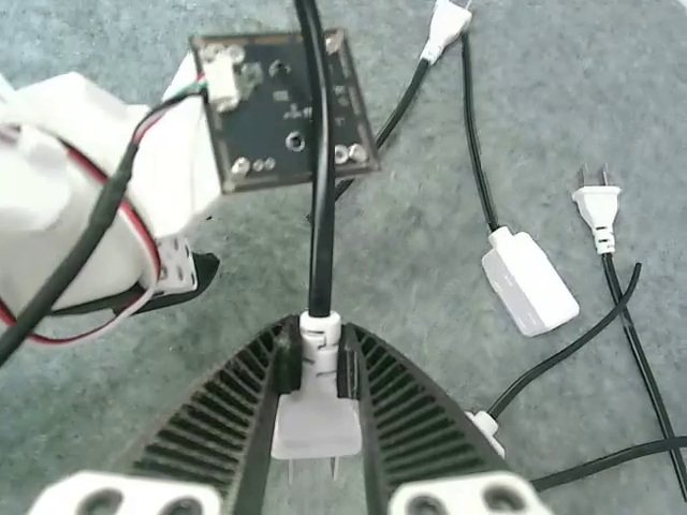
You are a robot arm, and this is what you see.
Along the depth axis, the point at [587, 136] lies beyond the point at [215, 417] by 0.211 m.
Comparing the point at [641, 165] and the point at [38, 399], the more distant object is the point at [641, 165].
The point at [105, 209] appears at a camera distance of 0.120 m.
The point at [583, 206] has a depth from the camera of 0.280 m.
